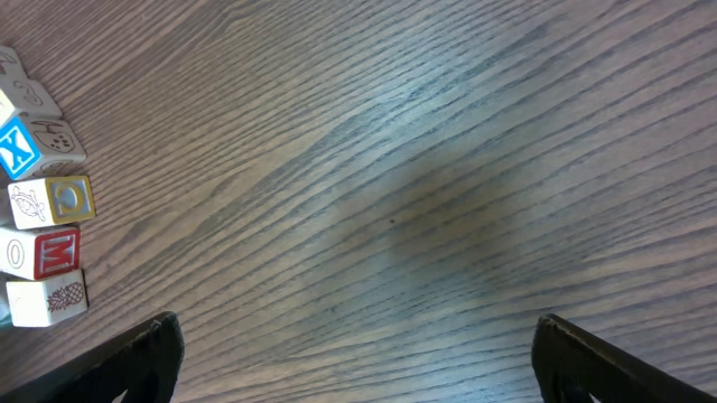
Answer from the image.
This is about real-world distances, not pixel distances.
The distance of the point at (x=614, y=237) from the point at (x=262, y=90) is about 20.8 cm.
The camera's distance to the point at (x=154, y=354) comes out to 8.2 cm.
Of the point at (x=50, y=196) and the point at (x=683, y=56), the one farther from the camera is the point at (x=50, y=196).
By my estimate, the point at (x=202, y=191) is 23.1 cm from the camera.
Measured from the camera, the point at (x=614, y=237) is 18.3 cm away.
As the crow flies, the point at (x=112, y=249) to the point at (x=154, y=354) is 21.0 cm.
